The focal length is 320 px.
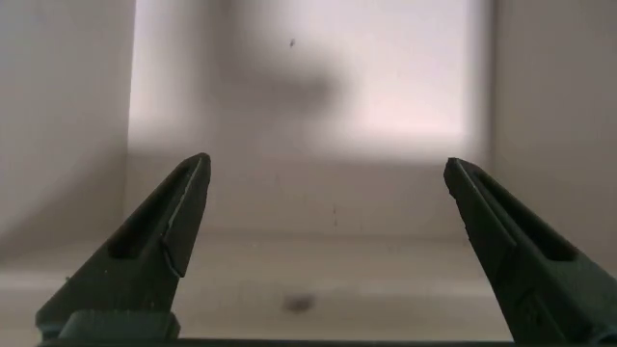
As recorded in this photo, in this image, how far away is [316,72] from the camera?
0.289m

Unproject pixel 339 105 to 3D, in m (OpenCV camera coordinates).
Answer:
(0.031, -0.063, 0.296)

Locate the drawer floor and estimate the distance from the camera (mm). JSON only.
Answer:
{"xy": [308, 222], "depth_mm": 306}

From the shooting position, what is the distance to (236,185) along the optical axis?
0.300 m

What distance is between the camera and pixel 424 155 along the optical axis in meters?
0.304

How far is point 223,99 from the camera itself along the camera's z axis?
0.289 metres

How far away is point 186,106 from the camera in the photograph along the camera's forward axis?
28.4 cm

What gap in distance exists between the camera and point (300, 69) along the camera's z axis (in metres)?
0.287

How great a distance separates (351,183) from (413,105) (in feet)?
0.309

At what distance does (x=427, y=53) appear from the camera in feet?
0.947

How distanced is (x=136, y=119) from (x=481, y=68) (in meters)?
0.319

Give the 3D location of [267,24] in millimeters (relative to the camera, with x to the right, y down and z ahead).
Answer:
(-35, -132, 278)

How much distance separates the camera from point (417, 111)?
0.297 m

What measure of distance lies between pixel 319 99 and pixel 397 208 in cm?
13.1
